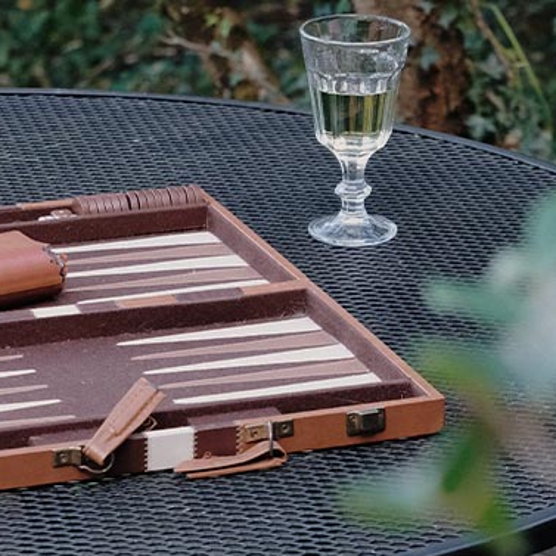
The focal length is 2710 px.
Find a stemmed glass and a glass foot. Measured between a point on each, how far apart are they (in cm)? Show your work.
Stemmed glass: at (353, 112), depth: about 188.2 cm
Glass foot: at (353, 230), depth: about 193.7 cm
Offset in the image plane: about 8.0 cm
Depth offset = 193.7 - 188.2 = 5.5 cm
Straight-line distance = sqrt(offset in the image plane^2 + depth offset^2) = sqrt(8.0^2 + 5.5^2) = 9.7 cm
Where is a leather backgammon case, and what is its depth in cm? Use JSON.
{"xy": [93, 350], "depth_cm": 171.1}
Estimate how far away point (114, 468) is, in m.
1.573
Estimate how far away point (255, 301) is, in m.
1.764
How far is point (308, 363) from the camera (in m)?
1.699
